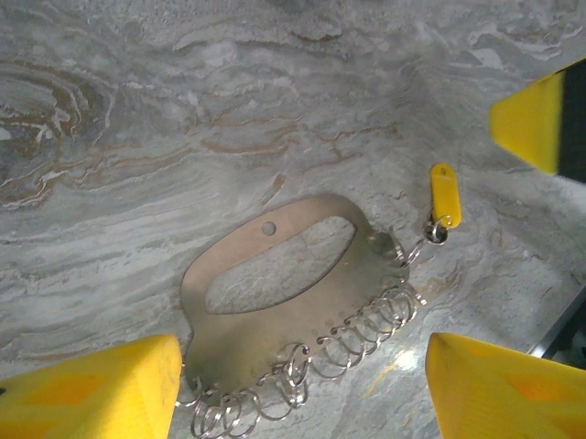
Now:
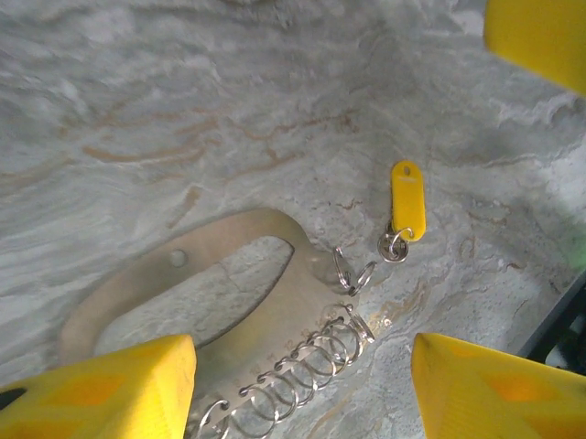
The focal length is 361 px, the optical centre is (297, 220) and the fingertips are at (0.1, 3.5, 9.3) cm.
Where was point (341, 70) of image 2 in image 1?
[388, 91]
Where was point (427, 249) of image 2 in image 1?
[462, 236]
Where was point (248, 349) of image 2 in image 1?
[322, 306]
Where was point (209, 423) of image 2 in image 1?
[293, 364]
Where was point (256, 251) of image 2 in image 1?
[327, 228]
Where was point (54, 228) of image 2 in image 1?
[179, 199]
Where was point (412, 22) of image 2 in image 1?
[441, 56]
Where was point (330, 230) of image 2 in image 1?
[384, 215]
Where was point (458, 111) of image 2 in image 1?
[481, 126]
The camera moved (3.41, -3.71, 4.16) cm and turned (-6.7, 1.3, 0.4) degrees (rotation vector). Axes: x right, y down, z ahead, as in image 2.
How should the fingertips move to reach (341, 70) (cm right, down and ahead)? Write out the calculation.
Same point in image 1: (388, 91)
Lens distortion: small
Without the rotation = (388, 91) rotated by (6.7, -1.3, -0.4) degrees = (383, 41)
Disparity in x = 383 - 341 = 42 px
Pixels from centre = 383 - 297 = 86 px
Depth = (focal length × move right - pixels from centre × move ahead) / disparity = (361 × 3.41 - 86 × 4.16) / 42 = (1231.01 - 357.76) / 42 = 873.25 / 42 = 20.8 cm
Right of the camera = (x - centre x) × depth / focal length = (341 - 297) × 20.8 / 361 = 2.5 cm
Down from the camera = (y - centre y) × depth / focal length = (70 - 220) × 20.8 / 361 = -8.6 cm
From the fingertips = (right, down, depth) - fingertips = (2.5, -8.6, 20.8) - (0.1, 3.5, 9.3) = (2.4, -12.1, 11.5) cm
Would the fingertips close on that exact spot? no
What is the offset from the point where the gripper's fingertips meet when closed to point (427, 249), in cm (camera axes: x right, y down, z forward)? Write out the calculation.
Same point in image 1: (462, 236)
Lens distortion: small
Without the rotation = (462, 236) rotated by (6.7, -1.3, -0.4) degrees = (452, 193)
Disparity in y = 193 - 249 = -56 px
Pixels from centre = 193 - 220 = -27 px
Depth = (focal length × move down - pixels from centre × move ahead) / disparity = (361 × (-3.71) - (-27) × 4.16) / (-56) = (-1339.31 - (-112.32)) / (-56) = -1226.99 / (-56) = 21.9 cm
Right of the camera = (x - centre x) × depth / focal length = (427 - 297) × 21.9 / 361 = 7.9 cm
Down from the camera = (y - centre y) × depth / focal length = (249 - 220) × 21.9 / 361 = 1.8 cm
From the fingertips = (right, down, depth) - fingertips = (7.9, 1.8, 21.9) - (0.1, 3.5, 9.3) = (7.8, -1.7, 12.6) cm
Would the fingertips close on that exact spot? no
